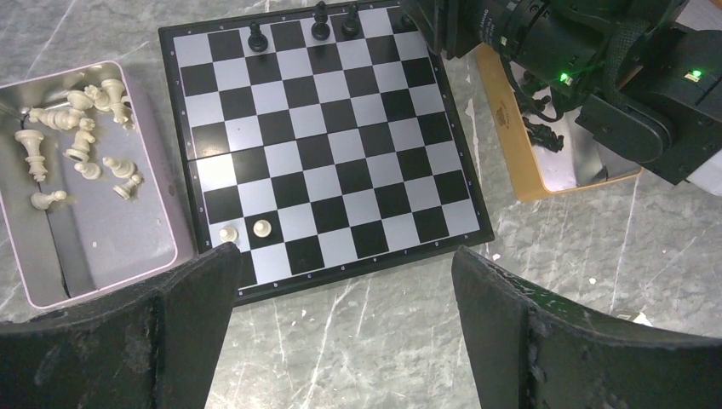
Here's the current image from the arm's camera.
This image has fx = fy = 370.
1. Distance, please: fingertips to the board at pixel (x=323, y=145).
9.1 in
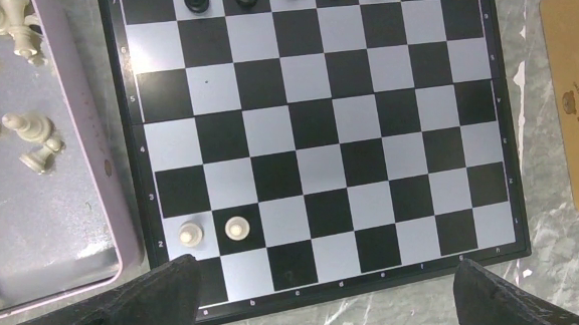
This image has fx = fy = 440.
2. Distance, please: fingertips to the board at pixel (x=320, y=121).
7.0 in
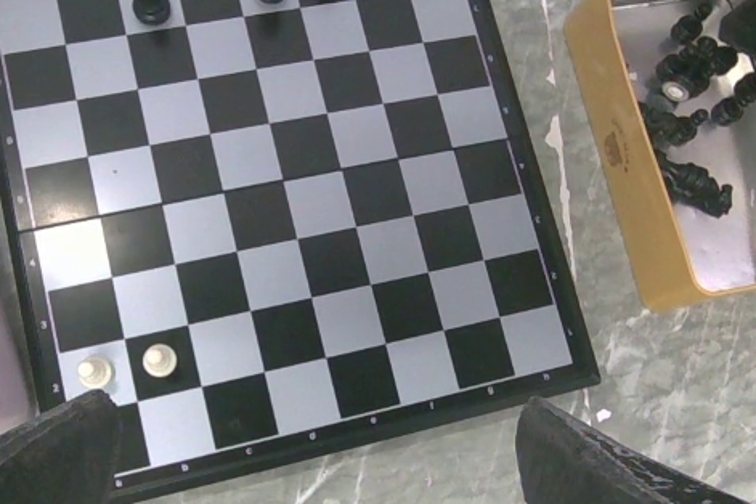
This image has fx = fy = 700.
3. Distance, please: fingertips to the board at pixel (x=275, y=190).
9.2 in
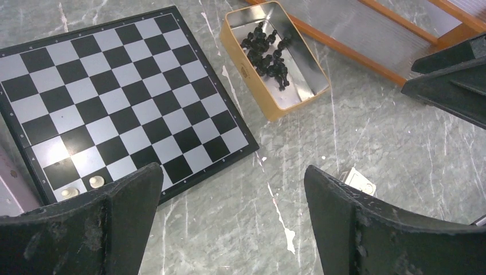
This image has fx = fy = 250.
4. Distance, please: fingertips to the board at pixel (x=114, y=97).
10.9 in
